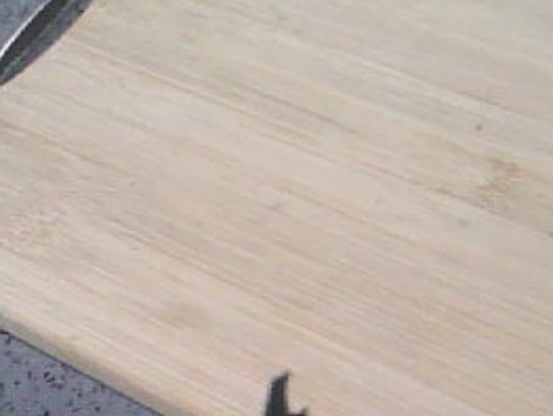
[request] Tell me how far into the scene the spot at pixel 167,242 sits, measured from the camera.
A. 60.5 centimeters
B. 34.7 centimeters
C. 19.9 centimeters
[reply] B
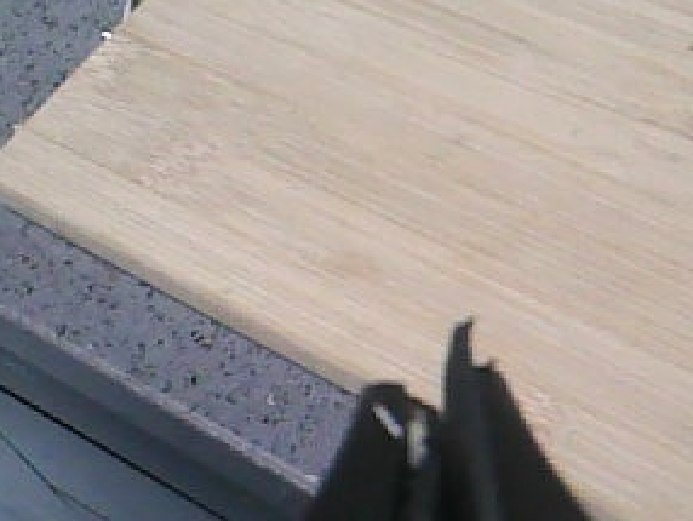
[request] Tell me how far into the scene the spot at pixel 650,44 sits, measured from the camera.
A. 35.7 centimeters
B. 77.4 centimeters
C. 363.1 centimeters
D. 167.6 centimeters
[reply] A
